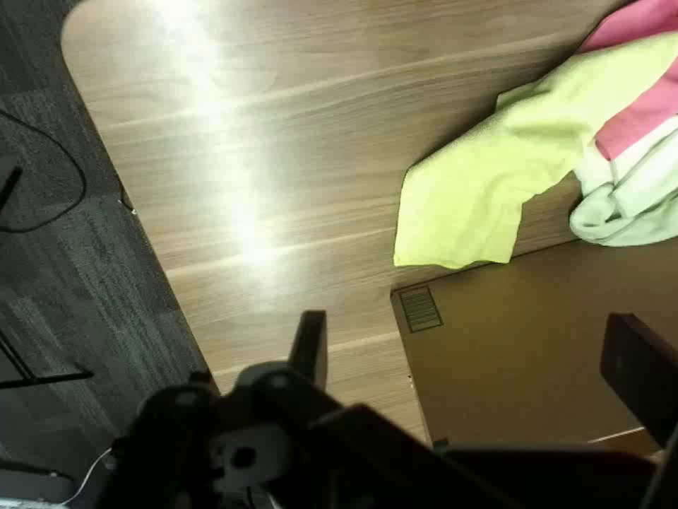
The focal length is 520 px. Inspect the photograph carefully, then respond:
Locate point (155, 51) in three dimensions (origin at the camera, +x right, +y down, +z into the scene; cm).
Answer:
(-16.4, -18.3, 47.8)

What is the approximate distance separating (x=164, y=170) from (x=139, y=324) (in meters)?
1.164

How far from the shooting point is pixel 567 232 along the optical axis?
623mm

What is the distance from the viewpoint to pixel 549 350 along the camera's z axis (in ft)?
1.635

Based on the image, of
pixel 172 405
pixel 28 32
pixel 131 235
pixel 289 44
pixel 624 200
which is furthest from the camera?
pixel 131 235

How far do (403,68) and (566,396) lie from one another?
342 millimetres

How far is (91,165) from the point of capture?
1.309m

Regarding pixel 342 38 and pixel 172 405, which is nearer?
pixel 172 405

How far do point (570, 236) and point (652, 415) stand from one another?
54.2 centimetres

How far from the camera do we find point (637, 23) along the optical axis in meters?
0.489

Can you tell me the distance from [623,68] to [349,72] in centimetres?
25.8

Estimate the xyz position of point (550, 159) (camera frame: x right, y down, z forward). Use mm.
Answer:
(209, -94, 499)

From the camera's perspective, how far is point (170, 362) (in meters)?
1.674

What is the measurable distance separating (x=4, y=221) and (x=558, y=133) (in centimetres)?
138.2

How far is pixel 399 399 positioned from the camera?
75.7 centimetres

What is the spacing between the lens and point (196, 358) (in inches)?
65.96

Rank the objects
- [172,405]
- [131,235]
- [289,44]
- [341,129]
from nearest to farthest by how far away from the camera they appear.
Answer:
[172,405] → [289,44] → [341,129] → [131,235]

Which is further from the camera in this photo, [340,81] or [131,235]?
[131,235]

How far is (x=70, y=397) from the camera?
67.73 inches

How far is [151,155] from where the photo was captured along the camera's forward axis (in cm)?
53.0

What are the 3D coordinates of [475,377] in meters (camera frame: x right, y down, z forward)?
(0.133, 0.120, 0.497)

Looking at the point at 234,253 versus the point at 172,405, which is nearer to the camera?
the point at 172,405

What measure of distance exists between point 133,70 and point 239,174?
13.4 centimetres
